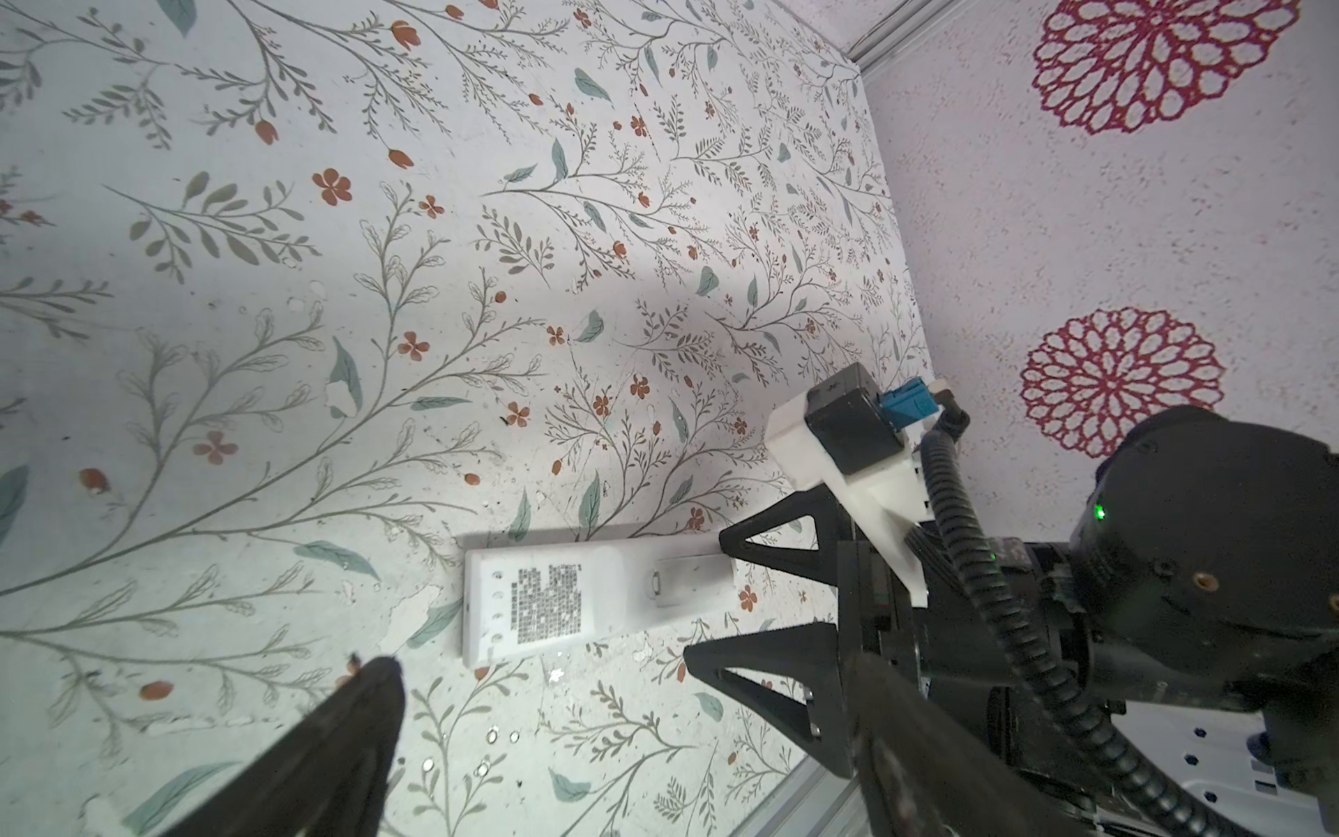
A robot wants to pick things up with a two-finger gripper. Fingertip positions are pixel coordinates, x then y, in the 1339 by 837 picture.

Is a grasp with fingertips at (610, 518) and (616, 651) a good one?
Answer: Yes

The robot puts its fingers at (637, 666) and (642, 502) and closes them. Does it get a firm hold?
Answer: Yes

